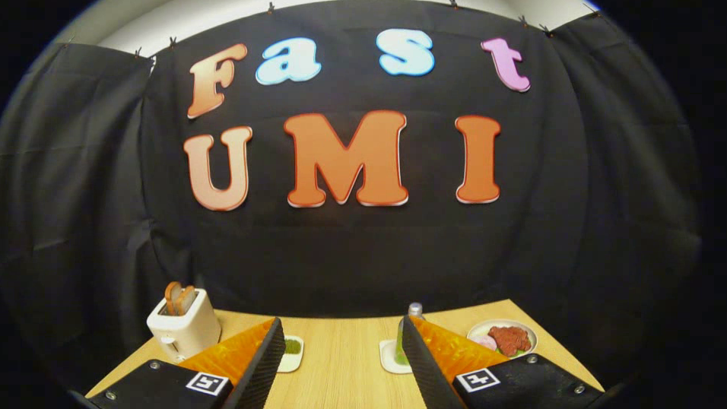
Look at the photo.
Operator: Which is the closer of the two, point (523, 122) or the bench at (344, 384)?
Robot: bench at (344, 384)
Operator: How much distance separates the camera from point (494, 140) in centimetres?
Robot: 70.7
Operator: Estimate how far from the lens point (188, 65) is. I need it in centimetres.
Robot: 66.6
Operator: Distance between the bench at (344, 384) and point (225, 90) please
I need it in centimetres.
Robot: 105.0
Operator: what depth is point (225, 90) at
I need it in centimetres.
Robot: 68.8
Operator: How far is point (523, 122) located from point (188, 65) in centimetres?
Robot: 129.9
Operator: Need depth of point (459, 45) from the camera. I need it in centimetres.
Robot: 65.9
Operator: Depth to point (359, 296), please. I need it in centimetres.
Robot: 79.7
